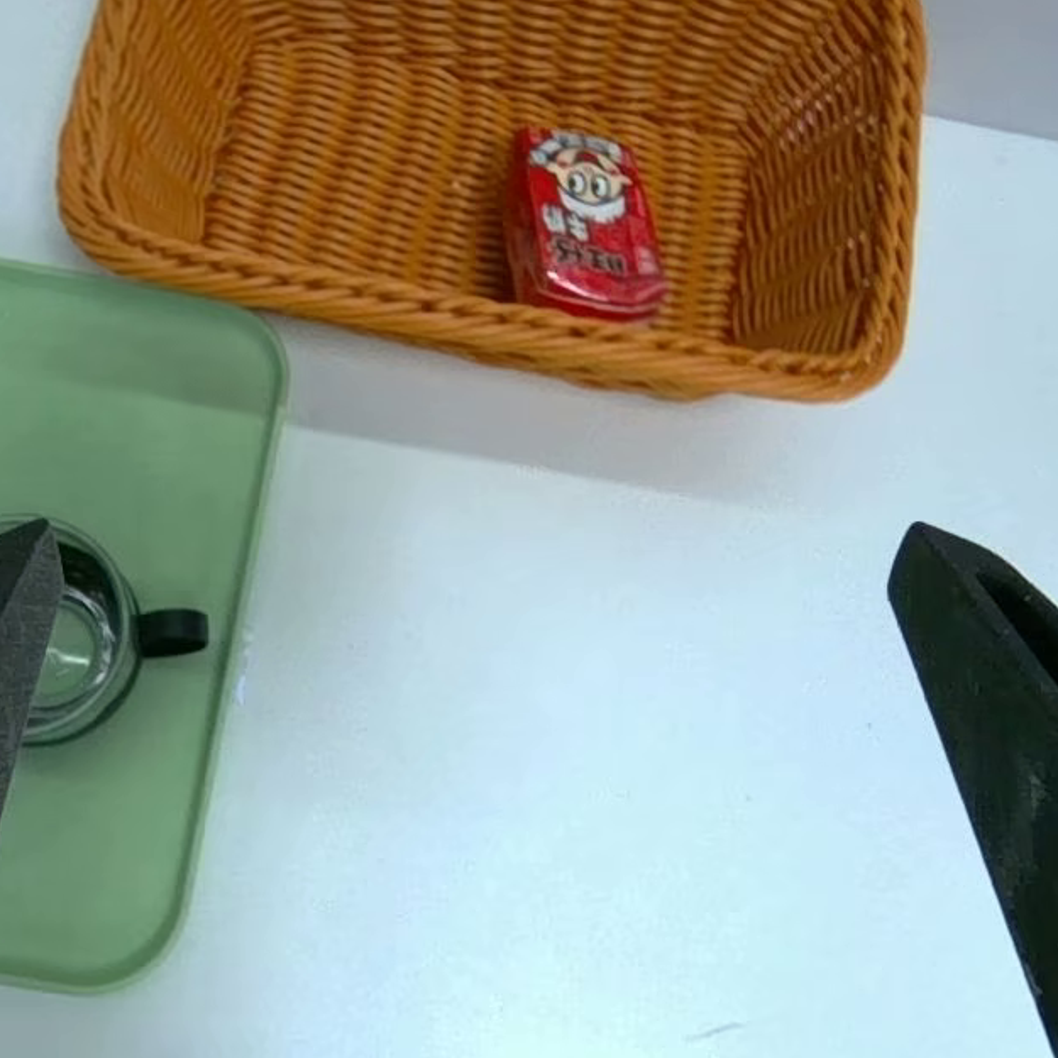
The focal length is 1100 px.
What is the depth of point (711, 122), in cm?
48.2
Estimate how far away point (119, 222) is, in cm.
36.8
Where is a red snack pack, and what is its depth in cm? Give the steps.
Position in the image: (581, 239)
Edge pixels: (505, 213), (656, 235)
Apparent size = √((656 - 505)² + (235 - 213)²) = 153 px
Physical size ≈ 5.7 cm
Distance from the camera = focal length × physical size / apparent size = 1100 × 5.7 / 153 = 41.0 cm
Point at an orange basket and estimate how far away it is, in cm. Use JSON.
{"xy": [295, 121], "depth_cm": 46.8}
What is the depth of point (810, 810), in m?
0.421
